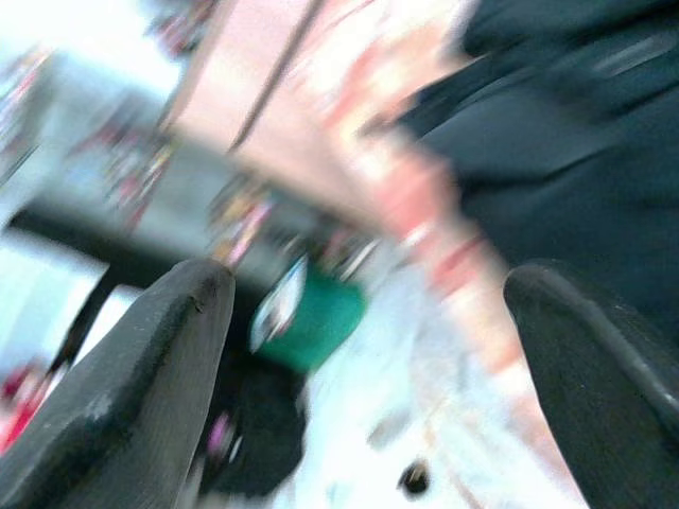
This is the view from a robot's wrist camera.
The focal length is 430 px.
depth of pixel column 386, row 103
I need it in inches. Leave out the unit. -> 16.2
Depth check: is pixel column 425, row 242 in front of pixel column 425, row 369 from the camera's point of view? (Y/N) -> Y
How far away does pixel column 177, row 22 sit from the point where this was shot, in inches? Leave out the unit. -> 41.4
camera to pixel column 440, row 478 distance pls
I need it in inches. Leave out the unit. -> 39.7
